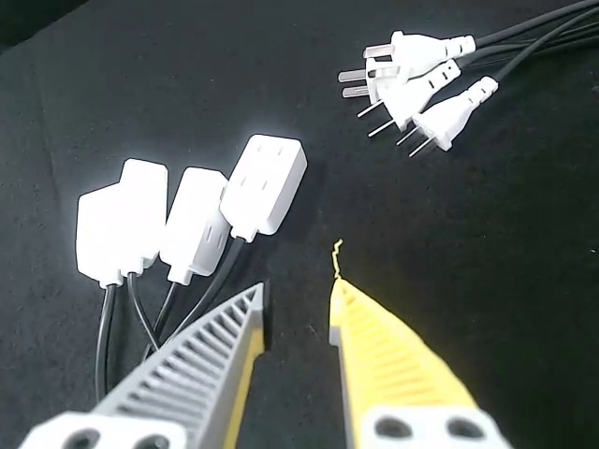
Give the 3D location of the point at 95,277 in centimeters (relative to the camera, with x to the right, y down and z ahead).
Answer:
(-10.1, 3.0, 22.3)

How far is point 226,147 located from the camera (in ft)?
0.832

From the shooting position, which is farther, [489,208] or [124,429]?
[489,208]

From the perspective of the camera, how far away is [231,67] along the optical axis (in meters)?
0.283

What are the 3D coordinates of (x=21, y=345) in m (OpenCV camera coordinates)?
(-0.145, 0.069, 0.231)

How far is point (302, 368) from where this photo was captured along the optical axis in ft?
0.612

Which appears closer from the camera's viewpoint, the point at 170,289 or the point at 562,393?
the point at 562,393

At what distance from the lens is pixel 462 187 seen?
20.3 cm

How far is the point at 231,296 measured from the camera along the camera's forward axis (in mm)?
210

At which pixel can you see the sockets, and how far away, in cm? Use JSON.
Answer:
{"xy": [191, 224], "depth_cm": 20.4}

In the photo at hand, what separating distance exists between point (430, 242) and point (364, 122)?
0.079 metres

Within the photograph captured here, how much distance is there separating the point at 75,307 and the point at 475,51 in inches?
9.66

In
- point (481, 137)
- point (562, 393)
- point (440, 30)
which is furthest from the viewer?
point (440, 30)

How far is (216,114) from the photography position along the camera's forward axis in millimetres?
268

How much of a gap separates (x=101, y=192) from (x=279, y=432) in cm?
15.5

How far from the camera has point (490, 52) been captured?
208 millimetres

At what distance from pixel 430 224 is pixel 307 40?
14.9 centimetres

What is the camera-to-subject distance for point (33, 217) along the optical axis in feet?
0.891
